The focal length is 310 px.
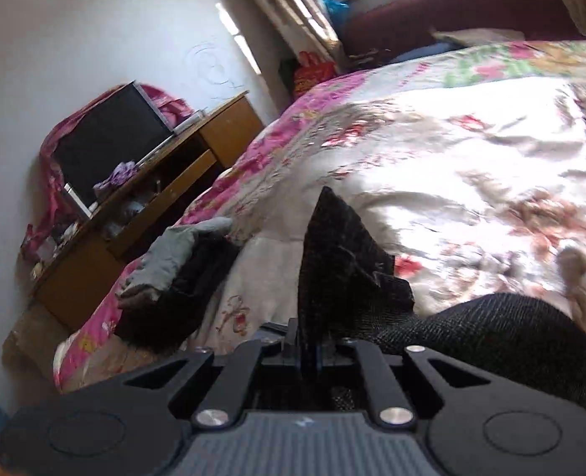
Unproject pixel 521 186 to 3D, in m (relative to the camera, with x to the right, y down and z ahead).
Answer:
(0.286, -0.068, 0.313)

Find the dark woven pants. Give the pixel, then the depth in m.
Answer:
[518,331], 0.120 m

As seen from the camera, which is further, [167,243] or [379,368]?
[167,243]

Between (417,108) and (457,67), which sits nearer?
(417,108)

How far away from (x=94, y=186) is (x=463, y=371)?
1577 mm

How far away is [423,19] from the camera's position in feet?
5.088

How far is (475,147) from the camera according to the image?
41.9 cm

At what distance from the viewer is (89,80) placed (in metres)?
1.326

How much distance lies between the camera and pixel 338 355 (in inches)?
3.71

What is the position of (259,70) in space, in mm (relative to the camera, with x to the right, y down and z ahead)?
(-277, -1357, 2259)

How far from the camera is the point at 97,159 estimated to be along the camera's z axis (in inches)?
51.50

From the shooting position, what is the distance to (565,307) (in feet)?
0.604

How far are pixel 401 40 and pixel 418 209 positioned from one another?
196.6 centimetres

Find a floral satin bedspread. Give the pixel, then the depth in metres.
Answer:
(455, 151), 0.437 metres

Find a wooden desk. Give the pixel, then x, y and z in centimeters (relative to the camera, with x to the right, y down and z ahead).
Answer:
(174, 172), at (-56.4, -31.4, 139.3)

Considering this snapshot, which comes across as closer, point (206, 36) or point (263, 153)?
point (263, 153)

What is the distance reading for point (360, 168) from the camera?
51.3 centimetres

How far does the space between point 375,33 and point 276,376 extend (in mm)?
2331

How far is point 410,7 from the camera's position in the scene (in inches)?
60.83

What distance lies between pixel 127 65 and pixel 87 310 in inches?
55.86
